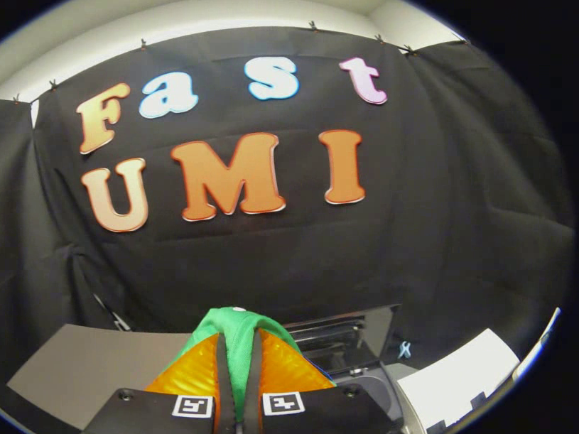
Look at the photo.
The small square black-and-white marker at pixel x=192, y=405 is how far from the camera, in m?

0.05 metres

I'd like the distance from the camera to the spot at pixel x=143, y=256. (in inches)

32 inches

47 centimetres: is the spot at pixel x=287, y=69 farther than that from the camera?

yes

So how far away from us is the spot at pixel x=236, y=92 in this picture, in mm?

747 millimetres

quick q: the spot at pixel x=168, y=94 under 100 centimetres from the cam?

yes

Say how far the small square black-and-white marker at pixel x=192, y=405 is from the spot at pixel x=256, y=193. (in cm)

79 centimetres

